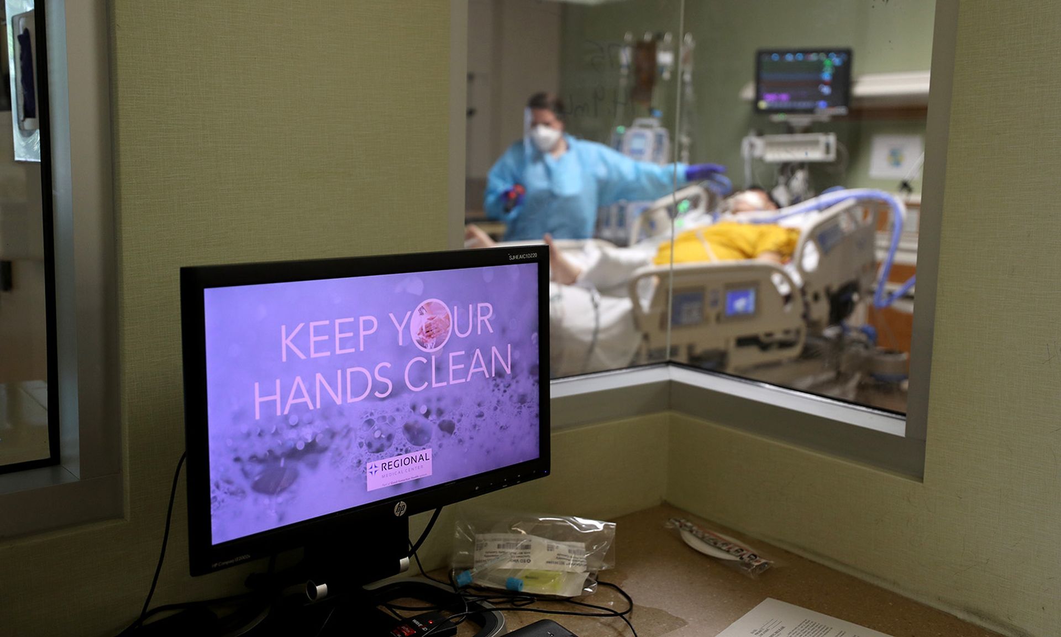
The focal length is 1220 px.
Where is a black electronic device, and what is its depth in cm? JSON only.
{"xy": [356, 401], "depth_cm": 145.6}
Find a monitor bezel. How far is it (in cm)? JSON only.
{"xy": [365, 512], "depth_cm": 147.3}
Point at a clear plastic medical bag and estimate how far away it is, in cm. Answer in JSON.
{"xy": [530, 552], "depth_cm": 171.1}
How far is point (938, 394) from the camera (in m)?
1.651
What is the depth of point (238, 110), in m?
1.523
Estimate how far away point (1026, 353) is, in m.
1.566
